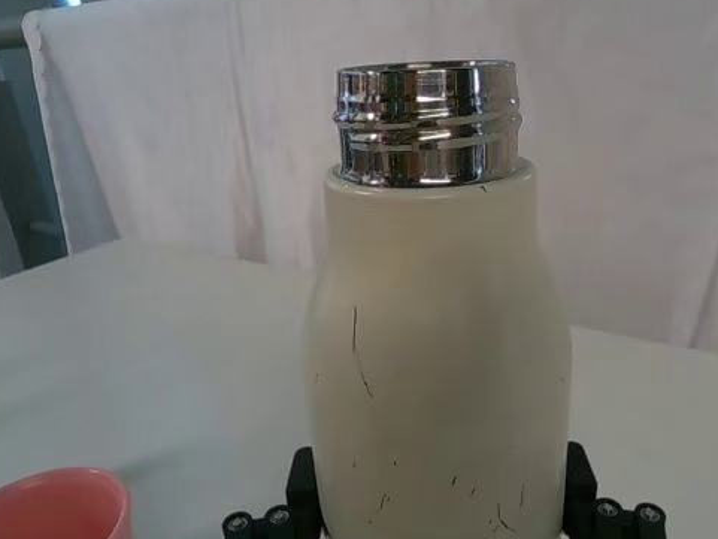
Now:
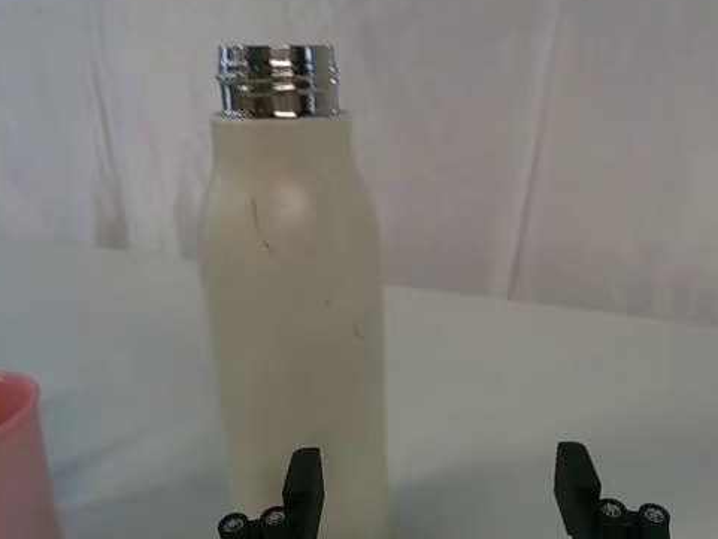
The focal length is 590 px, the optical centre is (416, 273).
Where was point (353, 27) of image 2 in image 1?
[509, 13]
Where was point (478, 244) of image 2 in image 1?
[657, 273]
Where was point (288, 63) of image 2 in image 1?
[444, 97]
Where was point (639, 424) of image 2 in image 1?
out of view
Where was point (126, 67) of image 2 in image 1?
[264, 70]
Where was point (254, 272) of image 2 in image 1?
[380, 455]
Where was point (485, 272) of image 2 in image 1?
[665, 308]
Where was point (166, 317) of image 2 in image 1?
[293, 349]
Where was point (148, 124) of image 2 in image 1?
[285, 130]
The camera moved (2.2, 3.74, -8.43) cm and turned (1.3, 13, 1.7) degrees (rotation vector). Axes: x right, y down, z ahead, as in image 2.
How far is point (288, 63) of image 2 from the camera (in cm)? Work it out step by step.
In image 1: (444, 97)
Lens distortion: small
With the camera's turn undone = (444, 97) rotated by (-1.3, -13, -1.7) degrees = (304, 110)
Shift in y = 110 - 63 = 47 px
Pixels from centre = 110 - 273 = -163 px
Depth = (focal length · move down - pixels from centre · move ahead) / shift = (590 · 3.74 - (-163) · (-8.43)) / 47 = (2206.6 - 1374.09) / 47 = 832.51 / 47 = 17.7 cm
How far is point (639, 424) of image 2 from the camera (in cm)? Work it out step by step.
In image 1: out of view, so can't triangulate
Depth ≈ 37.1 cm
